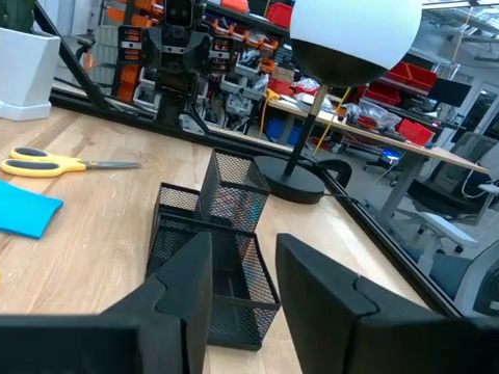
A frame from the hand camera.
Operator: Is the organizer near (234, 190) less than 50 cm away from the gripper tips or not? (yes/no)
Robot: yes
